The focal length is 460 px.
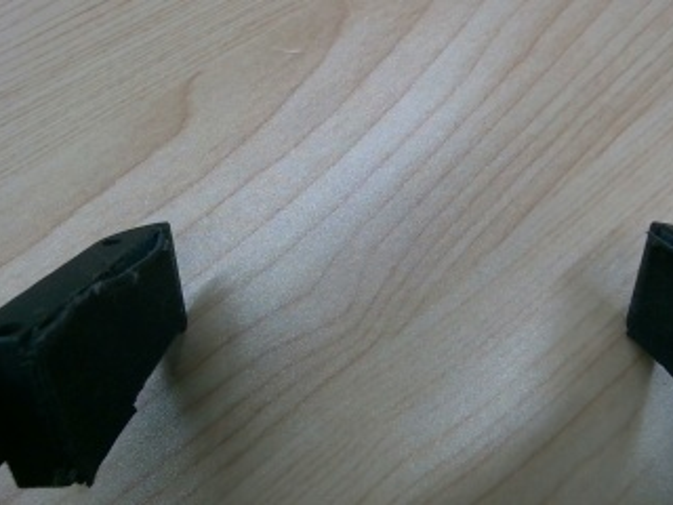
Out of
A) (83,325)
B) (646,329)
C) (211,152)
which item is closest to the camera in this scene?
(83,325)

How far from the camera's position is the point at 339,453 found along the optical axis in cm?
8.4

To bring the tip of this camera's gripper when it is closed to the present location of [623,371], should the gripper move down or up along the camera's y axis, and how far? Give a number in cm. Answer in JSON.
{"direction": "down", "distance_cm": 1.7}

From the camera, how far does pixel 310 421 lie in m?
0.087

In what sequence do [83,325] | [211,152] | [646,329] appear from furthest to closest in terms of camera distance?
[211,152] > [646,329] > [83,325]

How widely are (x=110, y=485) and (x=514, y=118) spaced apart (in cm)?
11.7

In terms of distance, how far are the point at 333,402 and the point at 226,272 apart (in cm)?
3.6

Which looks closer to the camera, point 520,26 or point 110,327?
point 110,327

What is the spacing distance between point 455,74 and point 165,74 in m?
0.076

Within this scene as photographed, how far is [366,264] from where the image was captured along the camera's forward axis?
0.098 m

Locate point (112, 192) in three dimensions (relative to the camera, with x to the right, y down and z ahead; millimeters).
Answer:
(-51, -14, 109)

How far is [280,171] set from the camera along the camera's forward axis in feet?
0.356

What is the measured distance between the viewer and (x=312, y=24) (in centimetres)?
12.6

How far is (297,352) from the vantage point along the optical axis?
0.092 metres

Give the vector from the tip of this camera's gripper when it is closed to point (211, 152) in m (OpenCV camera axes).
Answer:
(-0.049, -0.030, 0.000)

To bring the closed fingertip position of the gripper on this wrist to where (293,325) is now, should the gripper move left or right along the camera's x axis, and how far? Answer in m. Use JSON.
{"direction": "left", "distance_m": 0.028}

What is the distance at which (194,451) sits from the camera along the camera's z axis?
0.086 meters

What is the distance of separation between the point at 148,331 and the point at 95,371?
0.041 ft

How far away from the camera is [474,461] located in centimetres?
8.2

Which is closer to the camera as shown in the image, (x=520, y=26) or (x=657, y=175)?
(x=657, y=175)

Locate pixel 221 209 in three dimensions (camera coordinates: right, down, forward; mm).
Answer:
(-26, -10, 106)

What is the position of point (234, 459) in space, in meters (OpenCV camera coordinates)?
(-0.019, 0.038, 0.085)

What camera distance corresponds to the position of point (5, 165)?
11.4 cm

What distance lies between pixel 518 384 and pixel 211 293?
65 millimetres

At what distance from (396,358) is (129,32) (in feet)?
0.372

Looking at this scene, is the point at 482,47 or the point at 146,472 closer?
the point at 146,472

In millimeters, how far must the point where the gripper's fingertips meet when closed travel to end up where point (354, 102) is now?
47
